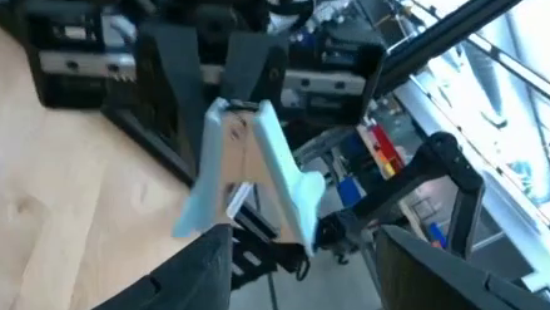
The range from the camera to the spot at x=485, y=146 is 474.4 centimeters.
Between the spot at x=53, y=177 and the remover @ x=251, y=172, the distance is 36.3 centimeters.
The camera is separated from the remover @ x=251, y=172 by 13.0 centimeters.
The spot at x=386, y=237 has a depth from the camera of 9.8 centimeters.
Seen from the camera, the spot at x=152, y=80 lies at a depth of 19.4 centimeters.
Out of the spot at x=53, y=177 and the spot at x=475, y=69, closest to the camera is the spot at x=53, y=177.
